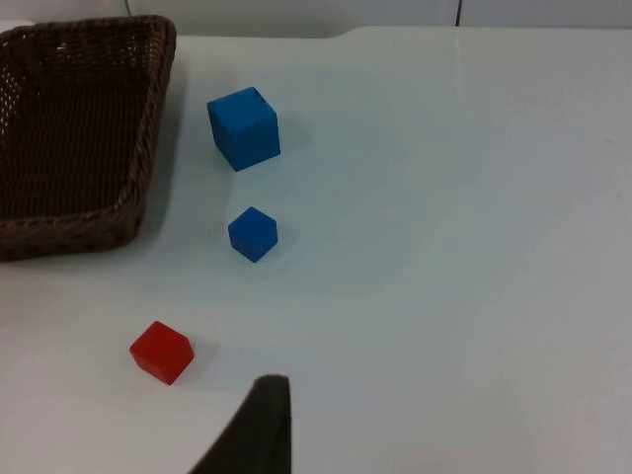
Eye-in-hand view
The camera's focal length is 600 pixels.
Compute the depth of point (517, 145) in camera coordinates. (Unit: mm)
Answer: 580 mm
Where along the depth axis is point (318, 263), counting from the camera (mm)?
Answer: 495 mm
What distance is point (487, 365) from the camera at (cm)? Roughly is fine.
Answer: 43 cm
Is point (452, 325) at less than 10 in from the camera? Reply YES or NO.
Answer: NO
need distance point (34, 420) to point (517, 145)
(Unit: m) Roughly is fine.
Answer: 0.47 m
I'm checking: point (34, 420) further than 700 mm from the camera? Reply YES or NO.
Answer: NO
